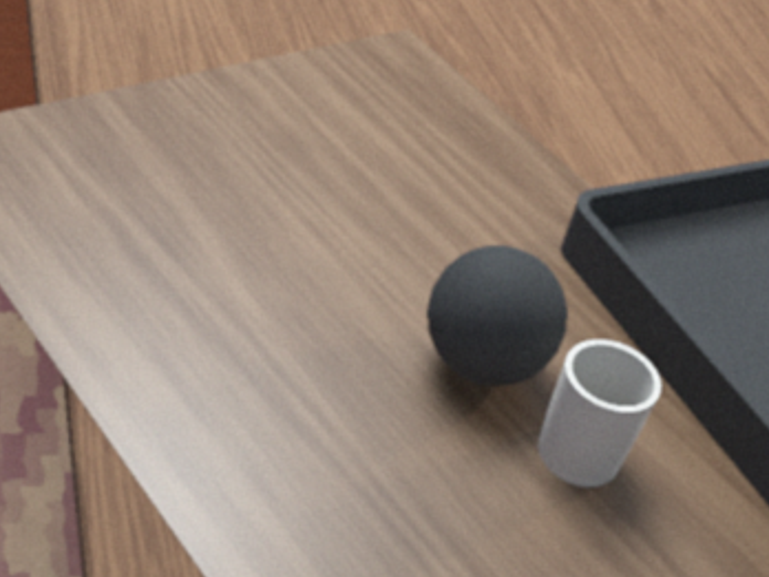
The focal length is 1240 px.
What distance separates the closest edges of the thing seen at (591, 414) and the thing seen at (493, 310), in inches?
0.5 inches

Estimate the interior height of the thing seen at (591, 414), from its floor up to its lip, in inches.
2.0 inches

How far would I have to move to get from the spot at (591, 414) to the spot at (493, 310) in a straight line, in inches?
2.5 inches

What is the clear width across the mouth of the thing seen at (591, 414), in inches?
1.5 inches

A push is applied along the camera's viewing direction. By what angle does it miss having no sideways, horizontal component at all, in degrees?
50 degrees

